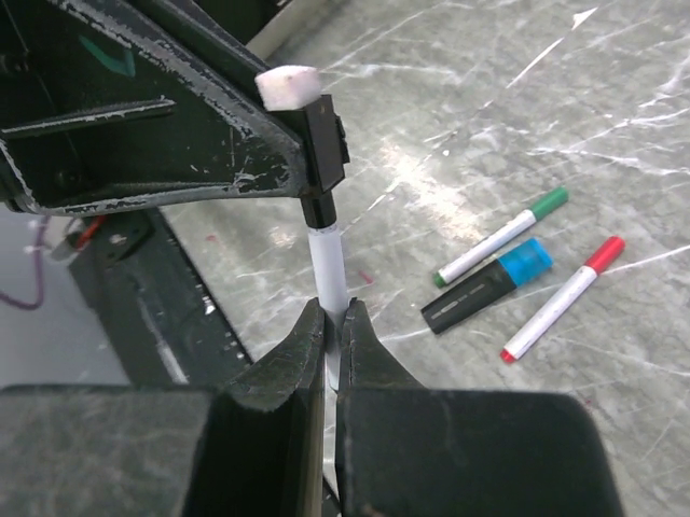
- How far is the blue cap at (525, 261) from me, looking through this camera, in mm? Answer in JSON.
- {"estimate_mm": 319}
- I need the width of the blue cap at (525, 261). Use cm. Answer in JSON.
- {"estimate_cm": 3.2}
